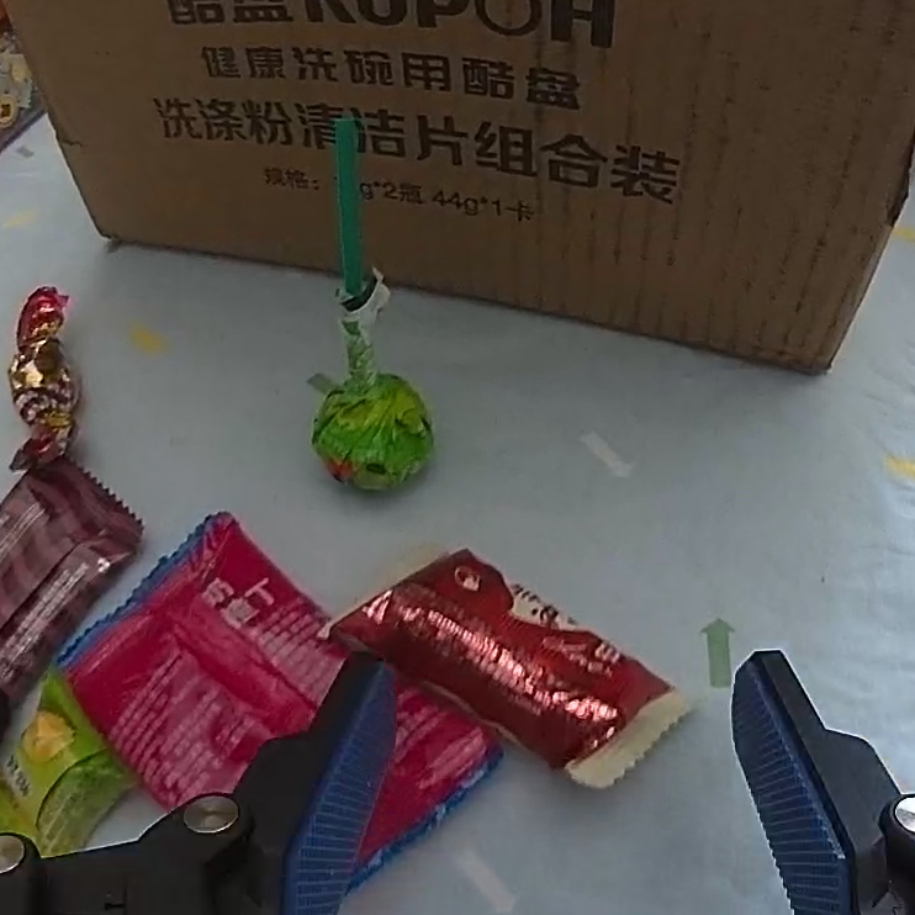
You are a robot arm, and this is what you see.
the red wrapper at pixel column 461, row 628 est. width ... 0.023 meters.
max dimension of the red wrapper at pixel column 461, row 628 ... 0.053 meters.
nearest to cam (the green lollipop|the red wrapper at pixel column 461, row 628) ... The red wrapper.
